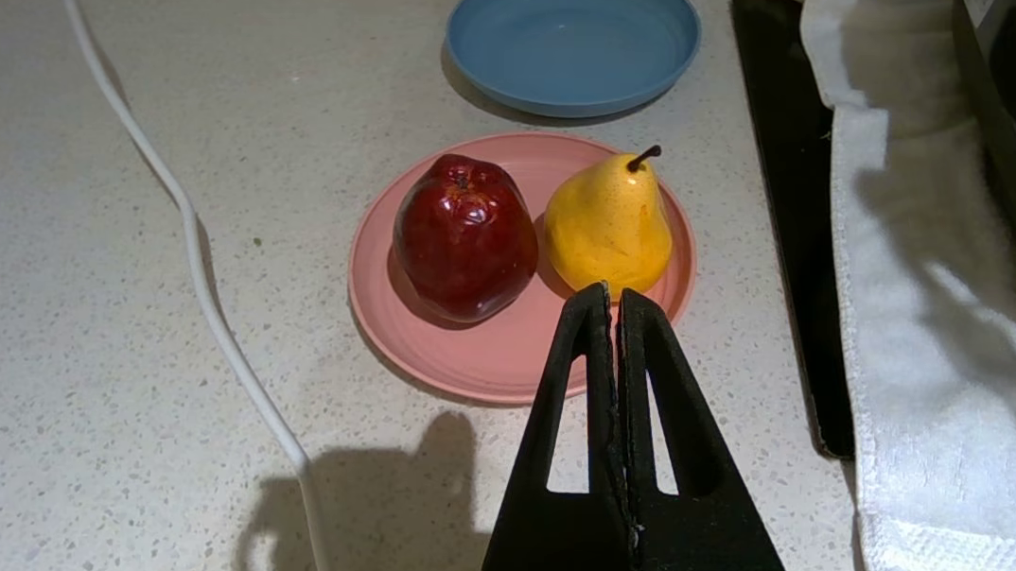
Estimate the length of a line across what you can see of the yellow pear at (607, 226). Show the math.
Actual size ≈ 5.8 cm
Edges: (546, 234), (666, 219)
Size in pixels = √((666 - 546)² + (234 - 219)²) = 121 px
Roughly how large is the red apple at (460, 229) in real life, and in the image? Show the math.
Actual size ≈ 7.2 cm
Edges: (427, 171), (505, 307)
Size in pixels = √((505 - 427)² + (307 - 171)²) = 157 px
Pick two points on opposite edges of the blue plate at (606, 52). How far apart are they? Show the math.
Actual size ≈ 17.4 cm
Edges: (448, 52), (695, 52)
Size in pixels = 695 - 448 = 247 px
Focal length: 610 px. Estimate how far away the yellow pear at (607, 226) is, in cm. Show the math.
Distance from the camera = focal length × actual size / size in pixels = 610 × 5.8 / 121 = 29.2 cm
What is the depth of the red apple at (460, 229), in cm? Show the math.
Distance from the camera = focal length × actual size / size in pixels = 610 × 7.2 / 157 = 28.0 cm
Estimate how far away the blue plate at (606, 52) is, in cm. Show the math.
Distance from the camera = focal length × actual size / size in pixels = 610 × 17.4 / 247 = 43.0 cm
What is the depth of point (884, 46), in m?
0.445
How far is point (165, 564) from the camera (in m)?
0.254
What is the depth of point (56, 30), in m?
0.457
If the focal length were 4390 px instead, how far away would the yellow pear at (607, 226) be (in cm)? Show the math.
Distance from the camera = focal length × actual size / size in pixels = 4390 × 5.8 / 121 = 210.4 cm
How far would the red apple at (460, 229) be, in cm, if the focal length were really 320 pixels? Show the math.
Distance from the camera = focal length × actual size / size in pixels = 320 × 7.2 / 157 = 14.7 cm
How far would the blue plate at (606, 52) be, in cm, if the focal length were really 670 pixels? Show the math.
Distance from the camera = focal length × actual size / size in pixels = 670 × 17.4 / 247 = 47.2 cm
